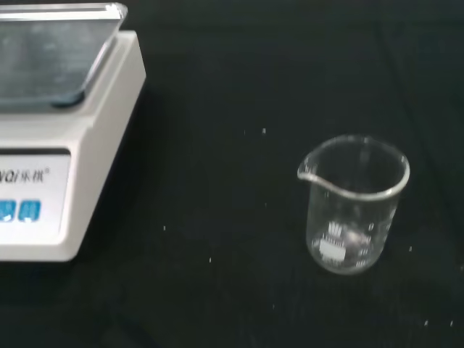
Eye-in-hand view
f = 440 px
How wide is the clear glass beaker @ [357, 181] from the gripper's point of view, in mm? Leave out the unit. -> 49
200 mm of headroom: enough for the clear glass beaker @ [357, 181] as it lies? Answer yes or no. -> yes
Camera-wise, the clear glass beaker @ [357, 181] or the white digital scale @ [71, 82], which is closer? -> clear glass beaker
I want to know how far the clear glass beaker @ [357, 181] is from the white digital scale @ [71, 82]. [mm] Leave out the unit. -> 214
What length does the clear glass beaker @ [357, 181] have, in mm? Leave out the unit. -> 87
